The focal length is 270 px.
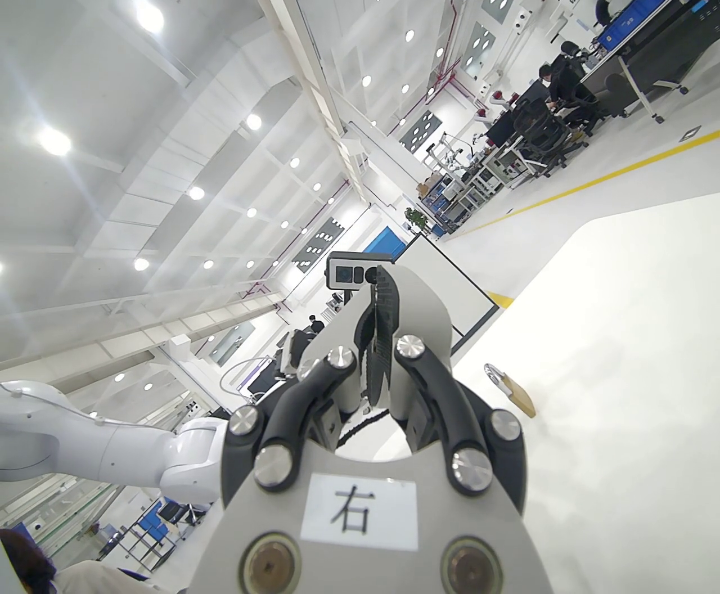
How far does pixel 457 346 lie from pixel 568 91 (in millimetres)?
3329

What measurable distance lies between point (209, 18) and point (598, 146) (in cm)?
392.8

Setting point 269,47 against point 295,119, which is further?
point 295,119

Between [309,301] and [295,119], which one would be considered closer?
[295,119]

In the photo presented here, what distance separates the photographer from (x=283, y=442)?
64 millimetres

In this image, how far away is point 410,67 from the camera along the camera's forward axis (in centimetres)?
520.3

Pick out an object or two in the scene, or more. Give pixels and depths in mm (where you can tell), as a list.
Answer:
- brass padlock [509, 388]: 289 mm
- key [375, 339]

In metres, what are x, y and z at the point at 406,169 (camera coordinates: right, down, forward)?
(0.794, -2.092, 4.842)

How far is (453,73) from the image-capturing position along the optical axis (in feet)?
18.06

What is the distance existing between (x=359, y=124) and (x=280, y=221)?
100.43 inches

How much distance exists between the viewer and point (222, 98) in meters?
2.73

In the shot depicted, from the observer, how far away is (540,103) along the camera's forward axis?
3.11m

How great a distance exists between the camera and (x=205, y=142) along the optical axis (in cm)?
297.8

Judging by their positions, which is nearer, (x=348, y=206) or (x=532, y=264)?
(x=532, y=264)

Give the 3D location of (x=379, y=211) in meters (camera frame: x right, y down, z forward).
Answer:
(0.393, -1.648, 5.995)

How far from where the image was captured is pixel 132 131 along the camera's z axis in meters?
2.42

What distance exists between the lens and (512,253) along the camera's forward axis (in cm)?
271.0

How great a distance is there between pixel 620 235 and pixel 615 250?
0.090ft
